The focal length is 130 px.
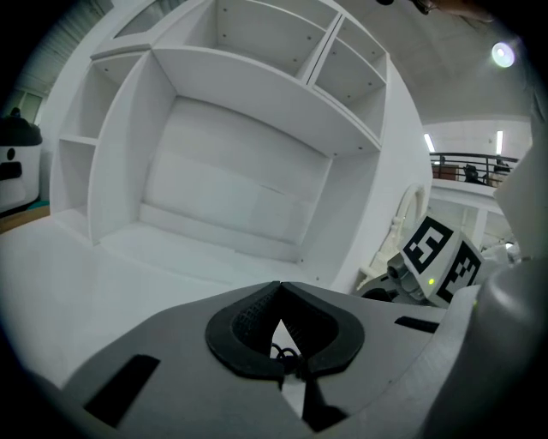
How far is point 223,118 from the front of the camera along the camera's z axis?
375 mm

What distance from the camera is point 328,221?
468 mm

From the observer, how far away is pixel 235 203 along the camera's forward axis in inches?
18.30

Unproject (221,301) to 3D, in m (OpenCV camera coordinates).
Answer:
(-0.035, 0.052, 0.070)

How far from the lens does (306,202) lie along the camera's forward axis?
549 mm

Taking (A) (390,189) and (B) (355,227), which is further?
(A) (390,189)

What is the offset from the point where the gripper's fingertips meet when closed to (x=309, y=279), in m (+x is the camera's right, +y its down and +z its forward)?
(0.119, 0.181, 0.354)

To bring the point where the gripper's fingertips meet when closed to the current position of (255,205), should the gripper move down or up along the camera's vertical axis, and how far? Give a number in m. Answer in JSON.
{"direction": "up", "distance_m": 0.106}

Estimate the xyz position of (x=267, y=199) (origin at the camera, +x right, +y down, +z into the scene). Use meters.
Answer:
(-0.034, -0.076, 0.497)

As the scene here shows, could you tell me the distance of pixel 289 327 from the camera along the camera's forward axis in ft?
0.28

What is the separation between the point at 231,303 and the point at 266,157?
0.48 meters

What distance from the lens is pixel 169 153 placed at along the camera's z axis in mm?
351

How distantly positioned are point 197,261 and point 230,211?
210 mm

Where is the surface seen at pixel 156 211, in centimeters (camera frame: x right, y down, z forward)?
(-42.8, -2.7, 36.4)

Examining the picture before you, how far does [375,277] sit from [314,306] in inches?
36.21

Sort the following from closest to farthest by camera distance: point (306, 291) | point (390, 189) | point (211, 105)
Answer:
point (306, 291)
point (211, 105)
point (390, 189)

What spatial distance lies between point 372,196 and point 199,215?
579mm

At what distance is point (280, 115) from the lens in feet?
1.12

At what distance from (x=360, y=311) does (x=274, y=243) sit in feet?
1.60

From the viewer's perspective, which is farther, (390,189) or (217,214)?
(390,189)

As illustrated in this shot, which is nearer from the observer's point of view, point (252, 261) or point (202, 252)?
point (202, 252)

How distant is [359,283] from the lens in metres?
0.85

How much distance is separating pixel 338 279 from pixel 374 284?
0.802 ft

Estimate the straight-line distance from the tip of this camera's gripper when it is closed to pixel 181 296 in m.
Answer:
0.24

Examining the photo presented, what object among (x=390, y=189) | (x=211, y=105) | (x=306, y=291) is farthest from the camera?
(x=390, y=189)

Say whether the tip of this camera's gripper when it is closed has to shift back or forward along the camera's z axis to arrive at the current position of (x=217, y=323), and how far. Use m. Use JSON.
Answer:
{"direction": "back", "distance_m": 0.061}

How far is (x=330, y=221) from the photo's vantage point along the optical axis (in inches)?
17.94
